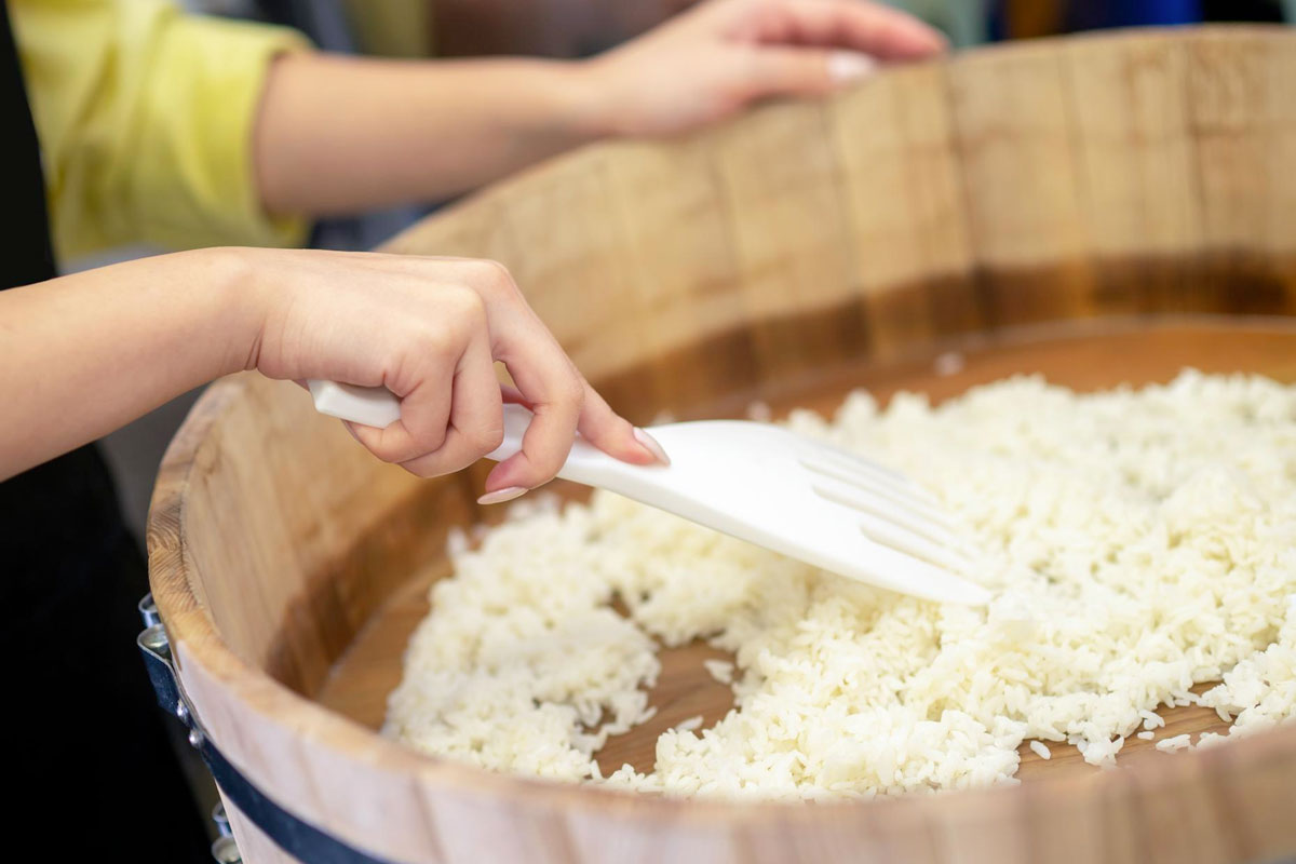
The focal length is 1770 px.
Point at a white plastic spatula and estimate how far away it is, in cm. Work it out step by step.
Position in the image: (756, 495)
Endpoints: (315, 381), (963, 547)
Apparent size = √((963 - 315)² + (547 - 381)²) = 669 px
True size ≈ 27.0 cm
Distance = focal length · true size / apparent size = 1770 · 27.0 / 669 = 71.4 cm
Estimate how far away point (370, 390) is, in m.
0.63
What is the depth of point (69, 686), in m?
0.85
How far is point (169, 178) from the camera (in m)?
1.01
